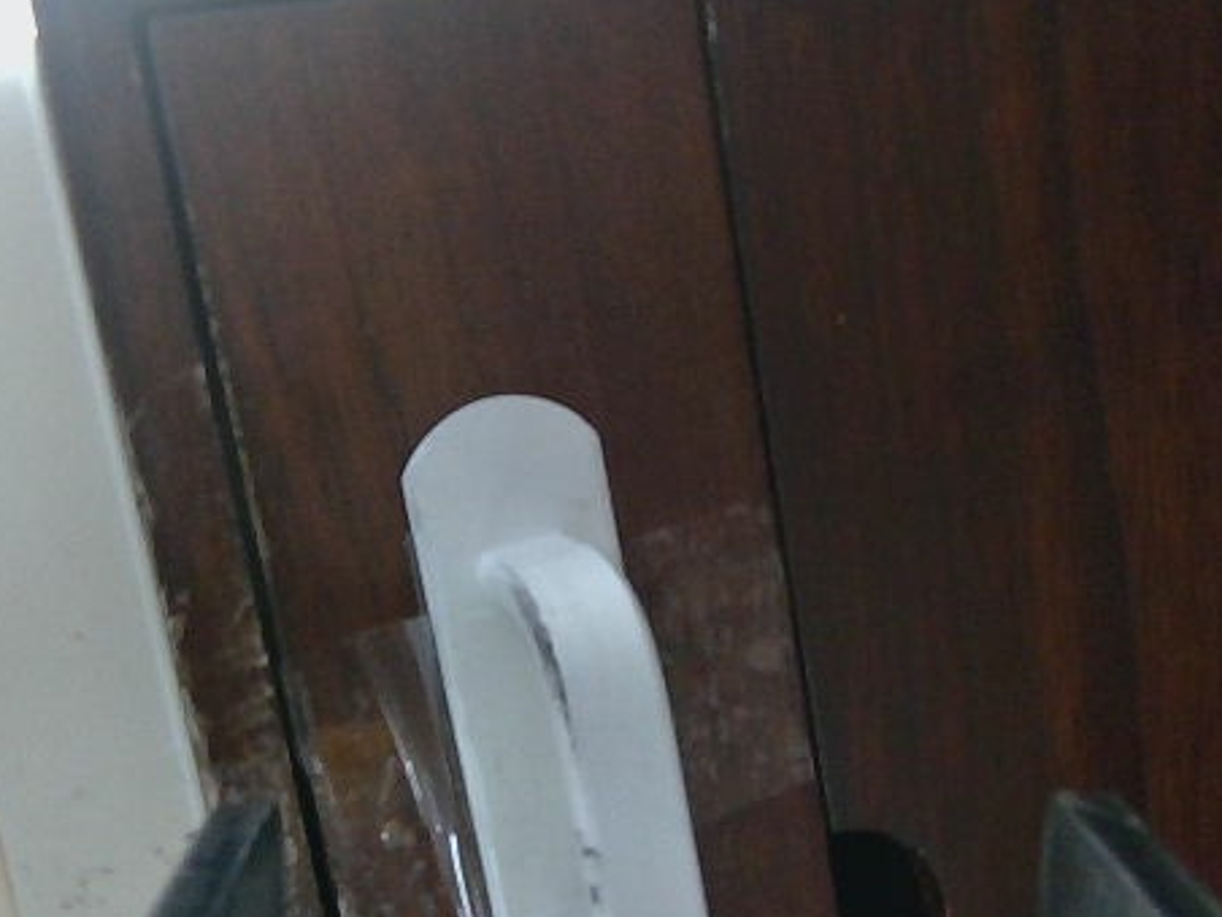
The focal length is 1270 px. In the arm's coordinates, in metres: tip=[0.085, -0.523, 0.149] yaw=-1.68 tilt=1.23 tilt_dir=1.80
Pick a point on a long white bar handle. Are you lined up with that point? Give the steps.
Long white bar handle: at (555, 688)
Spot straight below the gripper: (659, 799)
Error right in the picture ≈ -0.009 m
Error up in the picture ≈ 0.014 m
Picture right, in the arm's axes = (cos(yaw), sin(yaw)) = (cos(-1.68), sin(-1.68)) = (-0.109, -0.994)
Picture up, in the arm's axes = (-sin(yaw), cos(yaw)) = (0.994, -0.109)
Move = error right × picture right + error up × picture up = -0.009 × (-0.109, -0.994) + 0.014 × (0.994, -0.109) = (0.015, 0.007) m
New position = tip + move = (0.085, -0.523) + (0.015, 0.007) = (0.100, -0.516) m
Length of the move = √(0.015² + 0.007²) = 0.017 m
Lined up (within 0.02 m)? 0.017 < 0.02, so yes
